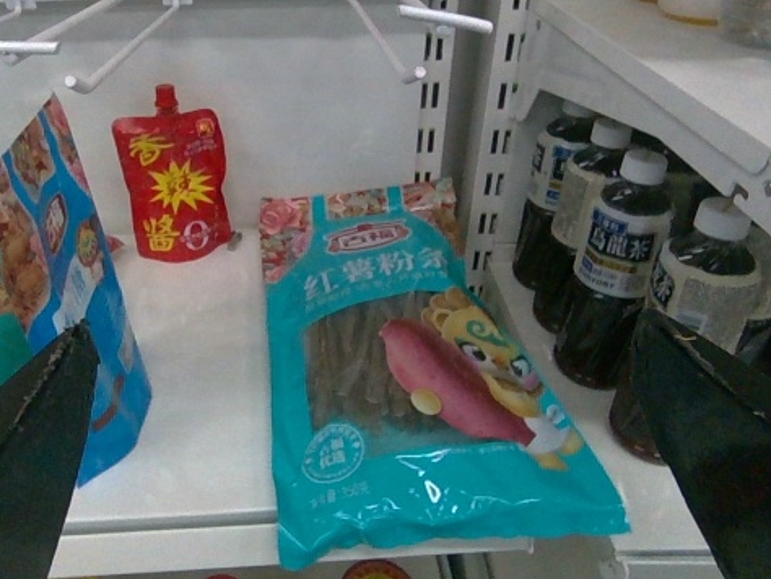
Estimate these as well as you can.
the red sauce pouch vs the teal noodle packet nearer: The teal noodle packet
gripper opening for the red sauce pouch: 0.10 metres
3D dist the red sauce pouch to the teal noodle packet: 0.31 metres
